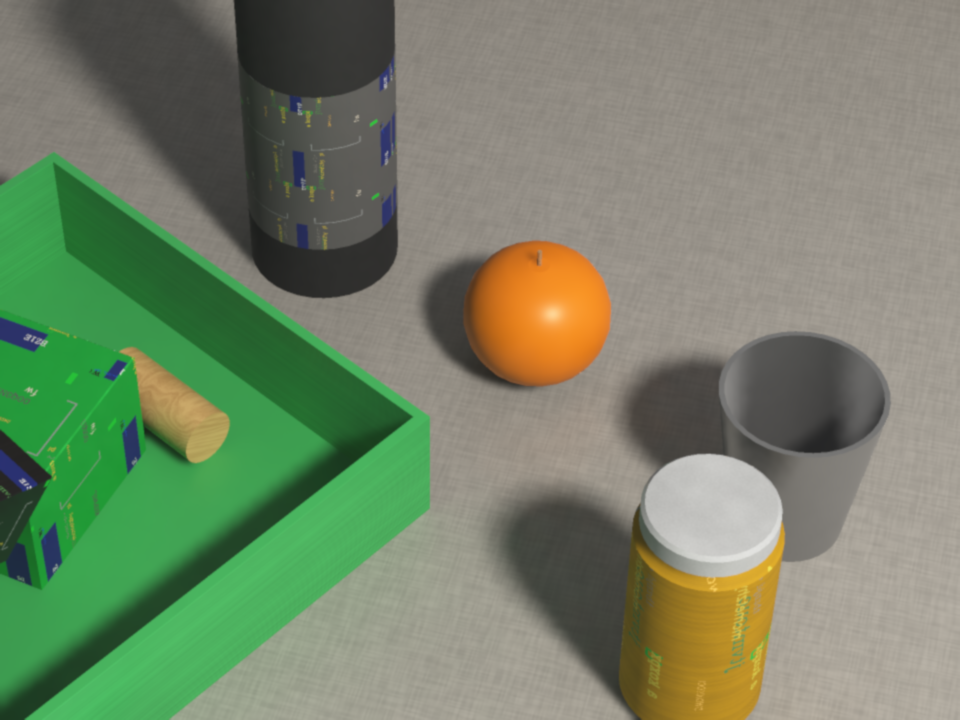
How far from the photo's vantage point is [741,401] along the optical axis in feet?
4.42

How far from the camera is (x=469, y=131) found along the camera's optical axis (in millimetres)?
1594

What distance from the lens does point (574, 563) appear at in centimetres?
135.6

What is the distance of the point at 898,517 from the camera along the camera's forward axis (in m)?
1.38

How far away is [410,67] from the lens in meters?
1.64

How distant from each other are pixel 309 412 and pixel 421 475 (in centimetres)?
8.8

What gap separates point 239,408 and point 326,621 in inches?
6.20

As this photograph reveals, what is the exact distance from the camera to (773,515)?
3.913 feet

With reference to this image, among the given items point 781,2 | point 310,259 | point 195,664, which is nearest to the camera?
point 195,664

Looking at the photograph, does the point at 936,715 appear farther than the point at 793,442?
No

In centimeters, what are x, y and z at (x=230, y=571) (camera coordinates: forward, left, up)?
(125.3, 12.4, -10.5)

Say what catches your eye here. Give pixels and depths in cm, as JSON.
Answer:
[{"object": "cylinder", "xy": [177, 411], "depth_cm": 138.2}, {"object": "cup", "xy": [804, 415], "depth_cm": 136.8}]

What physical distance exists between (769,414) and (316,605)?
0.868 feet

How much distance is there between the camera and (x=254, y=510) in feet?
4.51

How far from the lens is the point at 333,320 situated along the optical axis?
147.8 centimetres

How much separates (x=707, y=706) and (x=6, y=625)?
367mm

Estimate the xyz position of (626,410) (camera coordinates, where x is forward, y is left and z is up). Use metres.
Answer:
(1.433, -0.083, -0.029)

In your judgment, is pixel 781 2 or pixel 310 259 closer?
pixel 310 259
